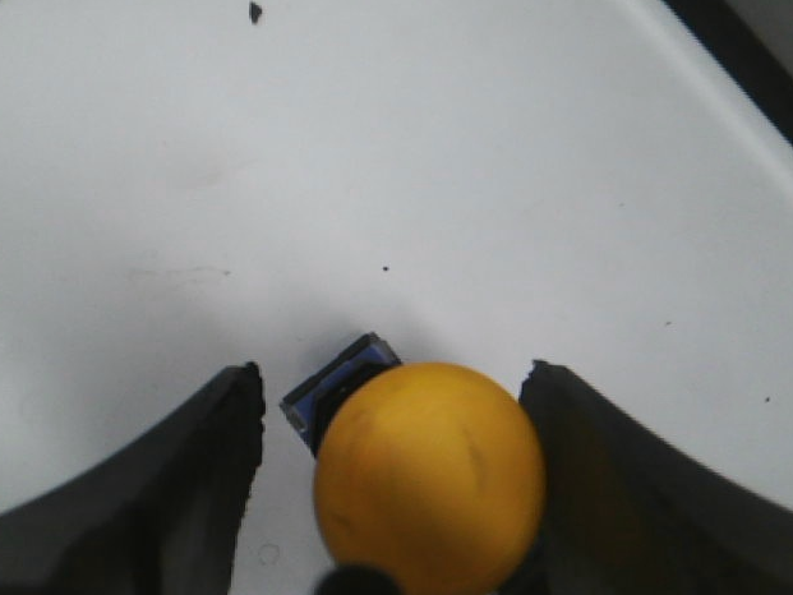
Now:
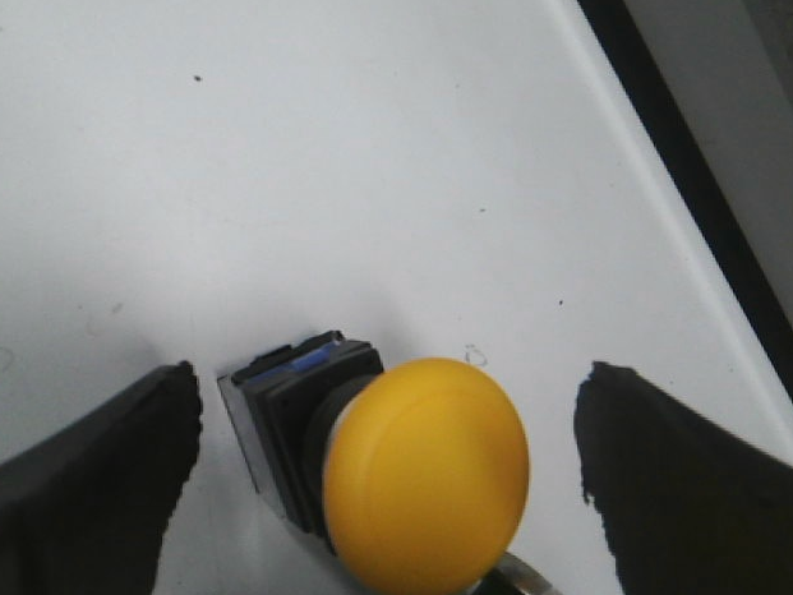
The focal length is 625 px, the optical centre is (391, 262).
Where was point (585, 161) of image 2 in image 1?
[770, 245]
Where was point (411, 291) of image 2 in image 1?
hidden
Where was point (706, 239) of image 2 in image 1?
out of view
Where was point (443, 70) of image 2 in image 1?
[606, 194]
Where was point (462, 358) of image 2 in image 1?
hidden
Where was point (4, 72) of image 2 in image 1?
[237, 308]
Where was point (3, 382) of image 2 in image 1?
[274, 574]
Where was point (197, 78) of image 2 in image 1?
[385, 268]
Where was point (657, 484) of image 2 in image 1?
on the gripper
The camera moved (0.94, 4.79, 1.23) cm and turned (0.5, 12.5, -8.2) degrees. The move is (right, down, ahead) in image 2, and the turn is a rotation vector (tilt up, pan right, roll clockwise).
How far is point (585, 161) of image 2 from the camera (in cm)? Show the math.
Match in image 1: (770, 245)
Lens distortion: small
With the camera's turn undone = (770, 245) rotated by (-0.5, -12.5, 8.2) degrees = (602, 292)
Parallax in y = 292 - 161 = 131 px
Pixels from centre = 292 - 262 = 30 px
Depth = (focal length * move down - pixels from centre * move ahead) / parallax = (625 * 4.79 - 30 * 1.23) / 131 = (2993.75 - 36.9) / 131 = 2956.85 / 131 = 22.6 cm
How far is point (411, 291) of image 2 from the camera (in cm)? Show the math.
Match in image 1: hidden, so can't triangulate
Depth by eye ~ 18.9 cm
